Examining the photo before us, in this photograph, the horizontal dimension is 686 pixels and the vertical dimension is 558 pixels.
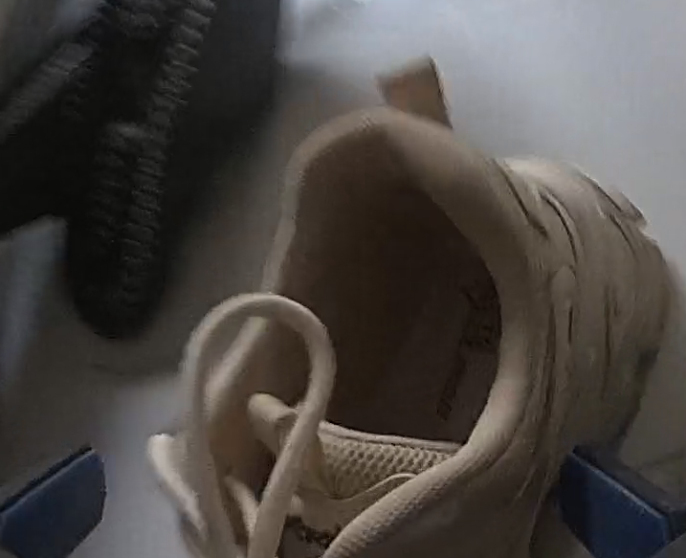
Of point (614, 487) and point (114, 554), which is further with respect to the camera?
point (114, 554)

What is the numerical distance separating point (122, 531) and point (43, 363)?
0.438ft

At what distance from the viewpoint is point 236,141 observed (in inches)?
13.70

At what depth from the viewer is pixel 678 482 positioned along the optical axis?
0.176 m

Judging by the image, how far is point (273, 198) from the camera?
1.042 feet

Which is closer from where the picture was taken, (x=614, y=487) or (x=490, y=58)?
(x=614, y=487)

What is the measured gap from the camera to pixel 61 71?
35.3 cm

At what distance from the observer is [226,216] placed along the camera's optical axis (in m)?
0.332

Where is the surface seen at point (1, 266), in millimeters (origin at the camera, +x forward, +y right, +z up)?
(467, -242, 10)

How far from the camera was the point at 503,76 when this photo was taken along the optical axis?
0.266 m

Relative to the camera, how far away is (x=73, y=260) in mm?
355

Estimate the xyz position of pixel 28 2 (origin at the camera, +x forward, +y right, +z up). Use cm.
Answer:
(56.0, -27.9, 24.8)

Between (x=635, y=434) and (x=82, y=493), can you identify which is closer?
(x=82, y=493)

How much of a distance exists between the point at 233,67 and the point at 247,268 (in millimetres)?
93

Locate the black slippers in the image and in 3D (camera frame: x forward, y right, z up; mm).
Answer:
[178,71], at (302, -72, 92)

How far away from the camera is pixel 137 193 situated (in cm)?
32.1

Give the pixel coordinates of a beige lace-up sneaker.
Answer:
[427,348]

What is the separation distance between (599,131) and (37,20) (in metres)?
0.530

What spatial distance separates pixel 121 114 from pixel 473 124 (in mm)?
171
